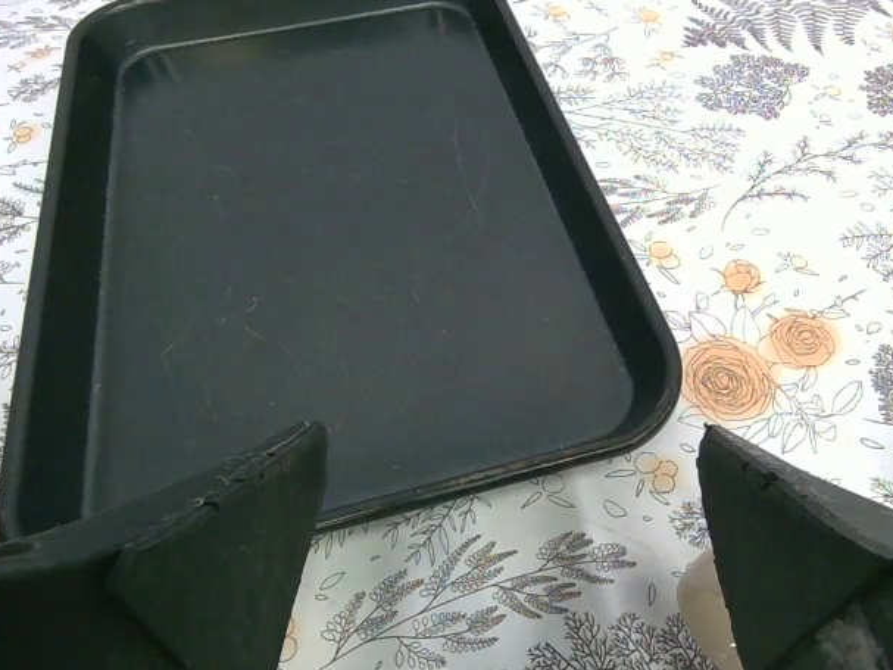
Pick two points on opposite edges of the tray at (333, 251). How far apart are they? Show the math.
Actual span ≈ 24.7 cm
Opposite edges: (33, 270), (630, 254)
Span in the image = √((630 − 33)² + (270 − 254)²) = 597 px
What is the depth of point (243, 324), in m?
0.27
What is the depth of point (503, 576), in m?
0.22
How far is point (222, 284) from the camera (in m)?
0.28
